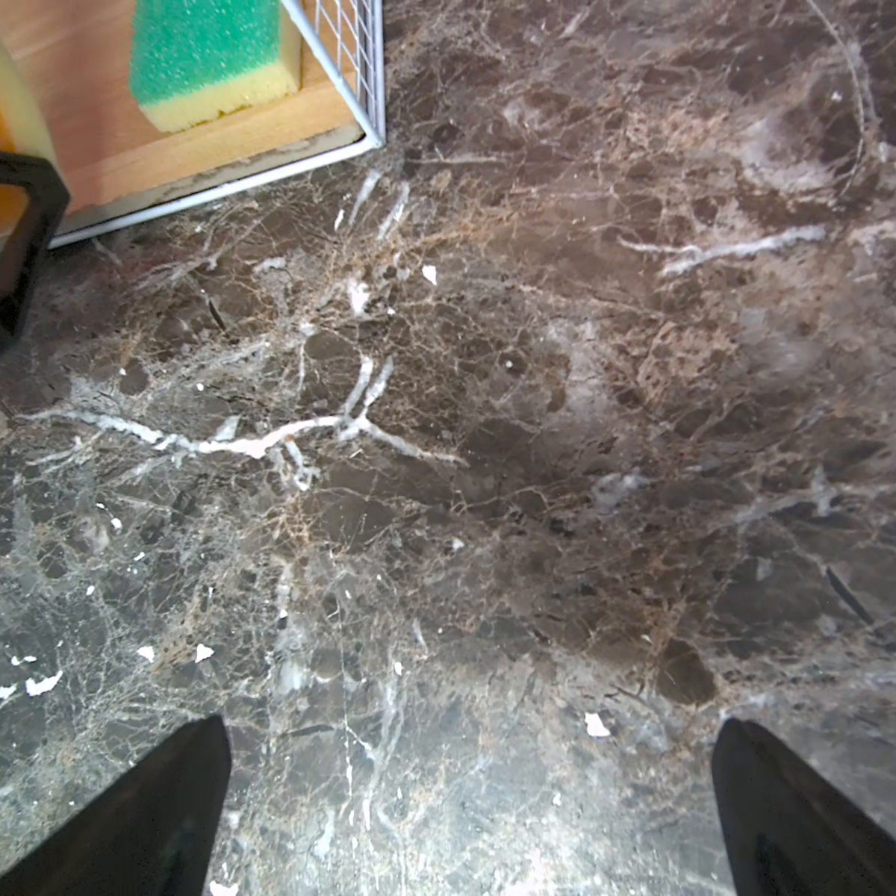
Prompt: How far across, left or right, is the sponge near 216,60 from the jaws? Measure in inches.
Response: Maybe 3.7 inches left.

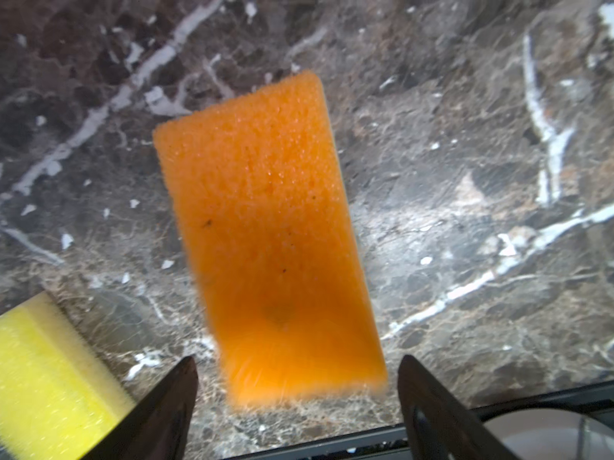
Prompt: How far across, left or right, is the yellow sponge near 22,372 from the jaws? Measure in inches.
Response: Maybe 5.7 inches left.

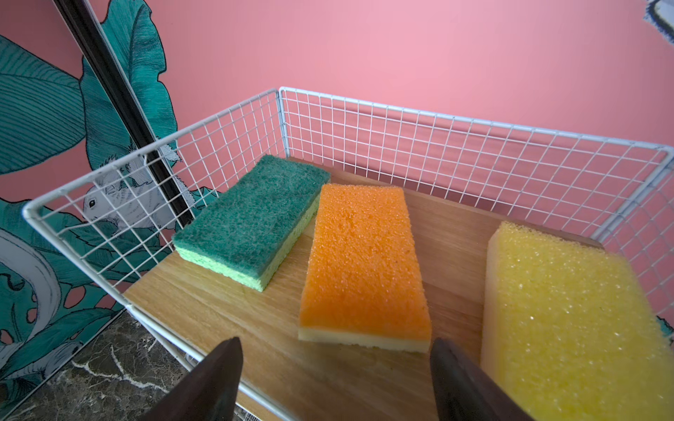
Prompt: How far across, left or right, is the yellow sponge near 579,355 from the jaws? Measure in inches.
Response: Maybe 4.3 inches right.

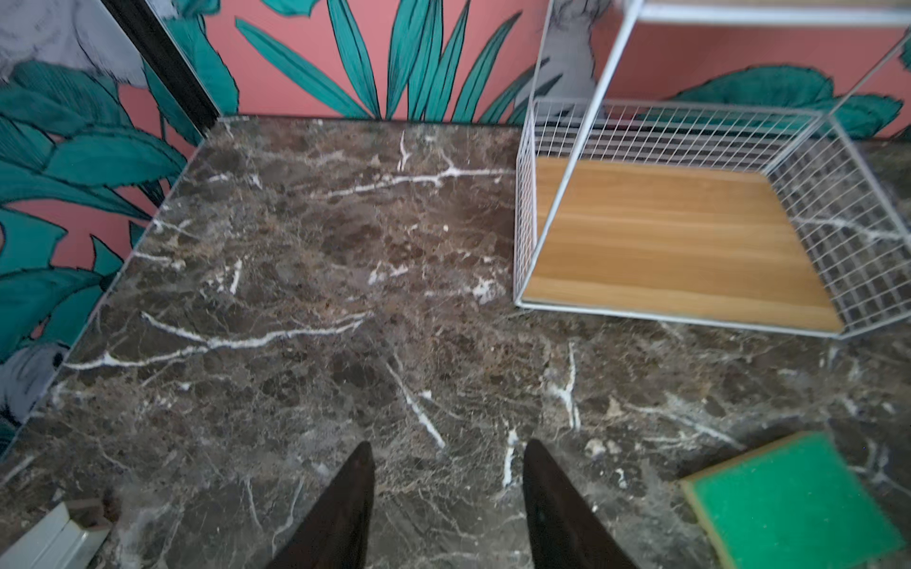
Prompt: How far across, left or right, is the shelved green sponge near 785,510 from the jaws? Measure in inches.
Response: Maybe 9.5 inches right.

